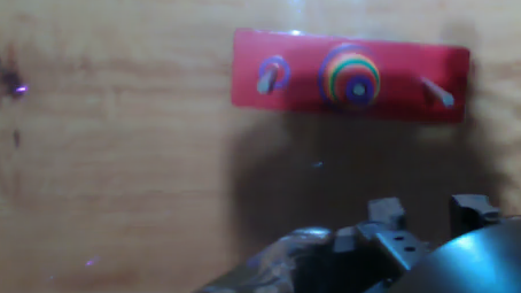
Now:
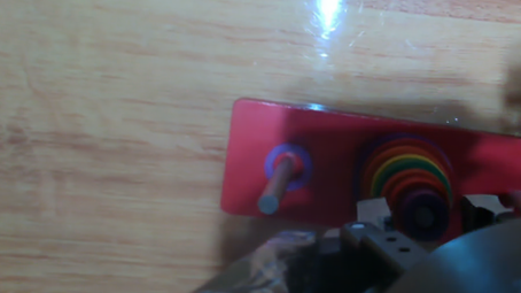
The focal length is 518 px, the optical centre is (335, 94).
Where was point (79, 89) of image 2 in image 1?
[126, 28]
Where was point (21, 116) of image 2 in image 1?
[87, 49]
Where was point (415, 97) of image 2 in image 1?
[358, 20]
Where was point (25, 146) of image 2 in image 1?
[92, 70]
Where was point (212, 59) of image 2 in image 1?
[216, 2]
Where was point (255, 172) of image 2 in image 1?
[252, 79]
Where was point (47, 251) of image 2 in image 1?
[113, 141]
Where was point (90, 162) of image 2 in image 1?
[138, 78]
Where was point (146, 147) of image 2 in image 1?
[175, 66]
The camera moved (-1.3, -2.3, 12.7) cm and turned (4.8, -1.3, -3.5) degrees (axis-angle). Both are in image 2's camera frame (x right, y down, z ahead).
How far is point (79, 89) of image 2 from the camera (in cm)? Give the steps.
In image 1: (126, 28)
Lens distortion: small
Without the rotation = (126, 28) rotated by (-4.8, 1.3, 3.5) degrees = (144, 60)
Parallax in x = 144 - 79 = 65 px
Pixels from centre = 144 - 335 = -191 px
Depth = (focal length * move right - pixels from centre * move ahead) / parallax = (518 * (-1.3) - (-191) * 12.7) / 65 = (-673.4 - (-2425.7)) / 65 = 1752.3 / 65 = 27.0 cm
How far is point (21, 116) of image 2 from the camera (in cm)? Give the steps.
In image 1: (87, 49)
Lens distortion: small
Without the rotation = (87, 49) rotated by (-4.8, 1.3, 3.5) degrees = (104, 78)
Parallax in x = 104 - 21 = 83 px
Pixels from centre = 104 - 335 = -231 px
Depth = (focal length * move right - pixels from centre * move ahead) / parallax = (518 * (-1.3) - (-231) * 12.7) / 83 = (-673.4 - (-2933.7)) / 83 = 2260.3 / 83 = 27.2 cm
